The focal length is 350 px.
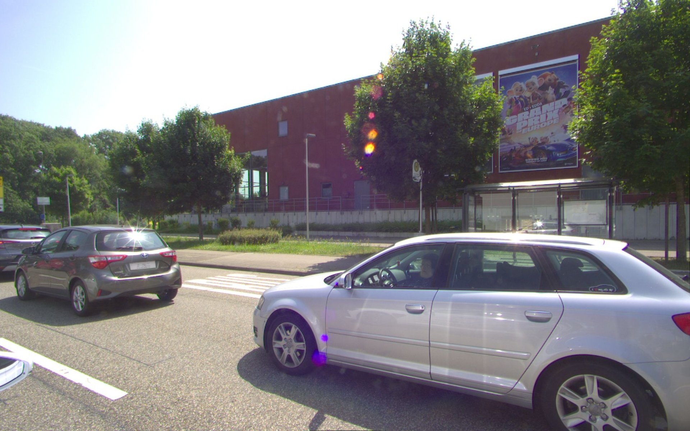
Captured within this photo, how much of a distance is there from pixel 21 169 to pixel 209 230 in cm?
6795

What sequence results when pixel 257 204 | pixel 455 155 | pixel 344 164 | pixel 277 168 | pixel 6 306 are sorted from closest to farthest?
pixel 6 306
pixel 455 155
pixel 344 164
pixel 277 168
pixel 257 204

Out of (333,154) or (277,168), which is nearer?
(333,154)

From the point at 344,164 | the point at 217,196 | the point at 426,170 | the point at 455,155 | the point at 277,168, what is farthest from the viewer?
the point at 277,168

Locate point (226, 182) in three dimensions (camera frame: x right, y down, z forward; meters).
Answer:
(-7.35, -2.34, 21.89)

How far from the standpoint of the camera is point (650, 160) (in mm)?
9288

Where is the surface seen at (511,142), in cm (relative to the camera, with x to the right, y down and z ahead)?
(1068, -494, 2274)

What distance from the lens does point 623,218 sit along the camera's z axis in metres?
18.5

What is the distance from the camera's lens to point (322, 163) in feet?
100

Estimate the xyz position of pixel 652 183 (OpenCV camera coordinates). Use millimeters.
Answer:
(9309, -1119, 10706)

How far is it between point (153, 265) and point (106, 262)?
0.76 metres

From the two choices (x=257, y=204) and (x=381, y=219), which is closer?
(x=381, y=219)

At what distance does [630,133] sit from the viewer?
9379mm

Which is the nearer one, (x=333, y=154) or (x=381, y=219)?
(x=381, y=219)

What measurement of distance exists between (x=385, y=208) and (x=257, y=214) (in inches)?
484

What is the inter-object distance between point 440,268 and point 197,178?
70.3 ft

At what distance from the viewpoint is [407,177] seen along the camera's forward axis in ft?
43.3

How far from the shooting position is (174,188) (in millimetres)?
20575

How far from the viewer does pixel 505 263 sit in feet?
11.2

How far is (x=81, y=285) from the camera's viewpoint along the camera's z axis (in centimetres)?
599

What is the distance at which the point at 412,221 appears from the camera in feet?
79.5

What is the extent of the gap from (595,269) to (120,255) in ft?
21.4

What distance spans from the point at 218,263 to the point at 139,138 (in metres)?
16.3
